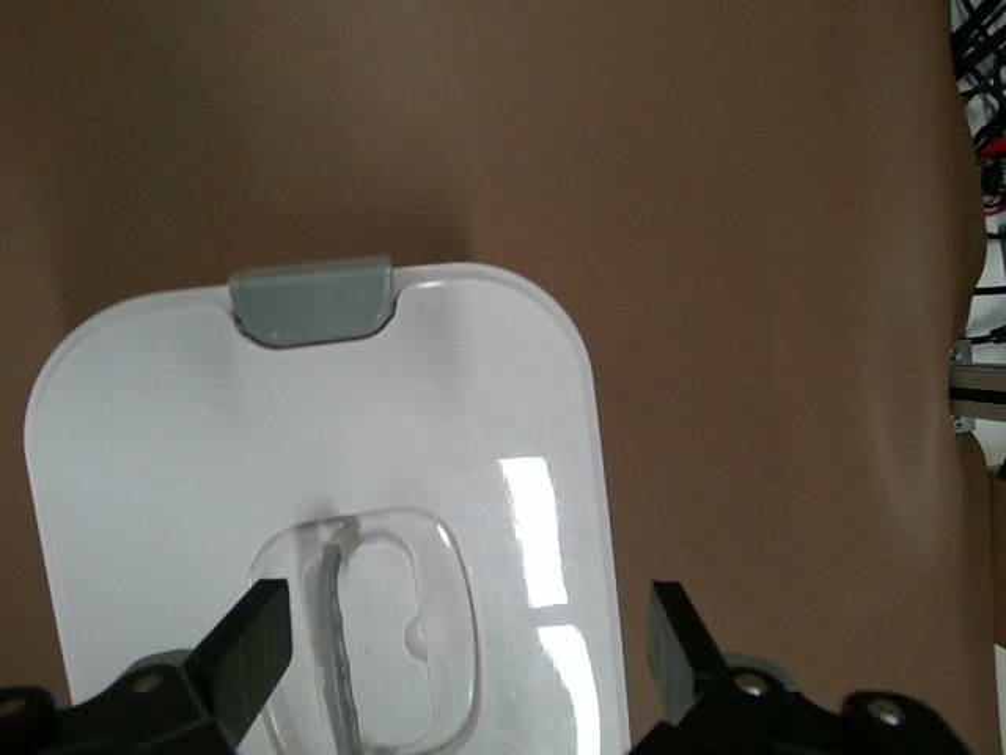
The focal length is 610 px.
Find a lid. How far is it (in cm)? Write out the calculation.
Pixel: (406, 471)
Edge pixels: (46, 556), (606, 501)
Apparent size = √((606 − 46)² + (556 − 501)²) = 563 px
Physical size ≈ 23.5 cm
Distance = focal length × physical size / apparent size = 610 × 23.5 / 563 = 25.5 cm
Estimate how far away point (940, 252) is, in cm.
51.1
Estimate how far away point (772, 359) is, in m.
0.481
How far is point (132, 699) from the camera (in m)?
0.101
